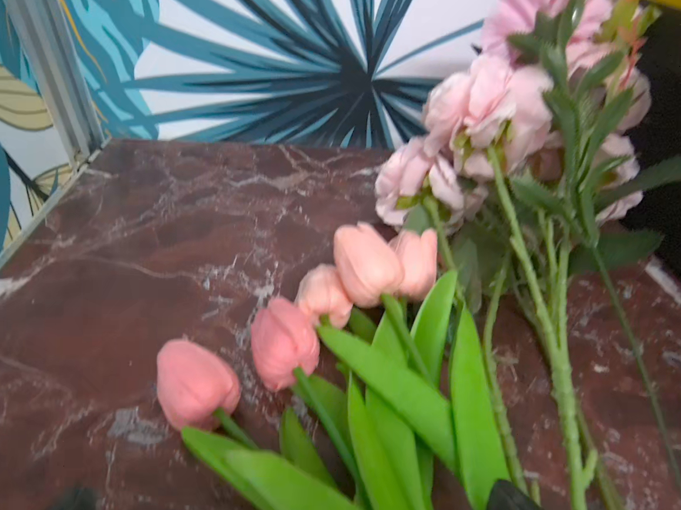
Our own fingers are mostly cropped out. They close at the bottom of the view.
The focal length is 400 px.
- the stray tulip at (284,337) distance from lens: 196 mm
